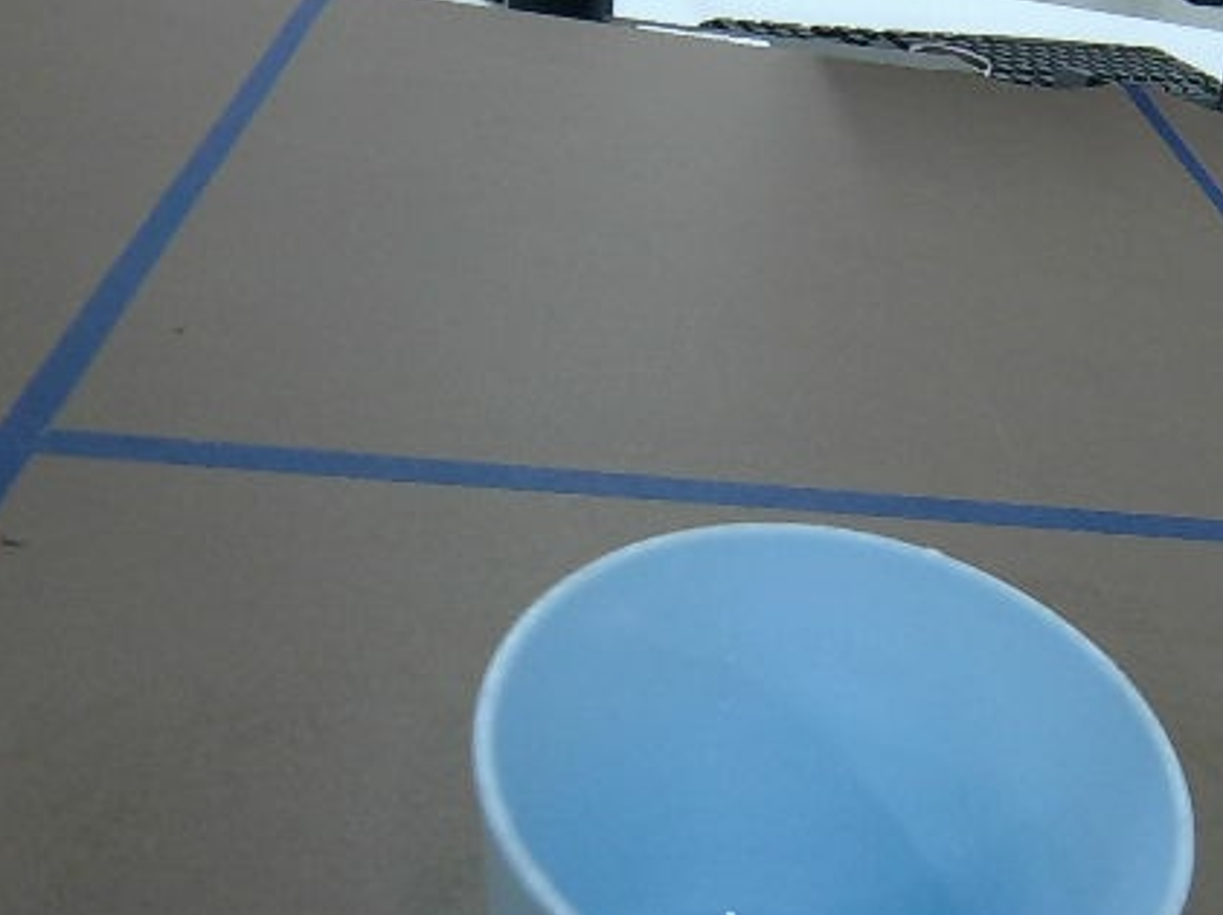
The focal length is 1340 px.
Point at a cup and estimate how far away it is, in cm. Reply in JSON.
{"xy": [840, 823], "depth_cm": 19.1}
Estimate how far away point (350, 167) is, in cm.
45.3
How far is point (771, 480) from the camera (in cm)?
34.1
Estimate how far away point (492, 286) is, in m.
0.402
